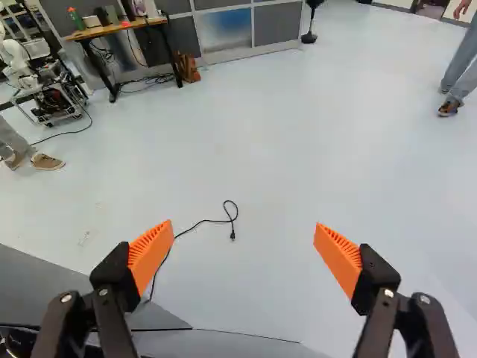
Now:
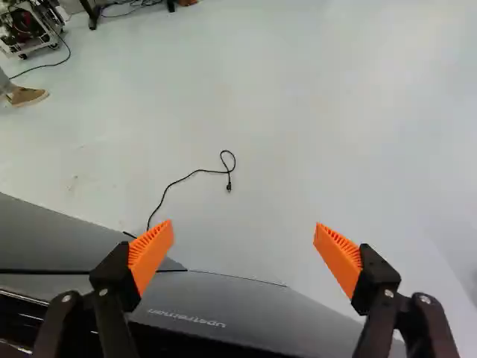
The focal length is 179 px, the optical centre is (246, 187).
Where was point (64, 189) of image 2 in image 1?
[74, 246]
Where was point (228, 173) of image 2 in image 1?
[231, 222]
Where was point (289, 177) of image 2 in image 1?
[289, 223]
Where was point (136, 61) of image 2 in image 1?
[149, 127]
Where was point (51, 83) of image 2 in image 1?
[71, 148]
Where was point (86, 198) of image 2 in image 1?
[94, 253]
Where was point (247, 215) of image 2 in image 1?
[251, 264]
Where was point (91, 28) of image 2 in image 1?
[111, 101]
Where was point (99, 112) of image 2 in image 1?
[114, 171]
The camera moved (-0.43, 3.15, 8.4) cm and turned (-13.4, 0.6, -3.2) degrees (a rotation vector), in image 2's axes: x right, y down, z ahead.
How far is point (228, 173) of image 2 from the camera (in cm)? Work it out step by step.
In image 1: (231, 222)
Lens distortion: small
Without the rotation = (231, 222) rotated by (13.4, -0.6, 3.2) degrees = (229, 179)
Shift in y = 179 − 173 = 6 px, too small to triangulate
Depth ≈ 109.3 cm
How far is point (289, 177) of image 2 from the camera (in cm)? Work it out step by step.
In image 1: (289, 223)
Lens distortion: small
Without the rotation = (289, 223) rotated by (13.4, -0.6, 3.2) degrees = (285, 183)
Shift in y = 183 − 177 = 6 px, too small to triangulate
Depth ≈ 107.1 cm
